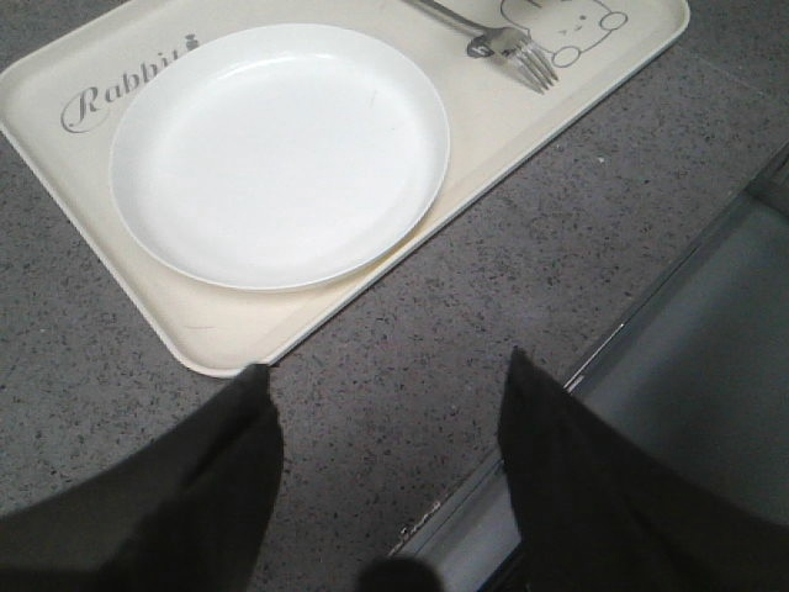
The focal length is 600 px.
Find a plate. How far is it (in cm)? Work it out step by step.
Position in the image: (280, 157)
Opposite edges: (111, 156), (448, 156)
Size in the image = 448 - 111 = 337 px
Real size ~ 18.3 cm
Depth = focal length * real size / size in the image = 600 * 18.3 / 337 = 32.6 cm
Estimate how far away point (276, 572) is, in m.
0.247
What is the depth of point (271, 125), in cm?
36.1
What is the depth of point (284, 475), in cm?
26.3
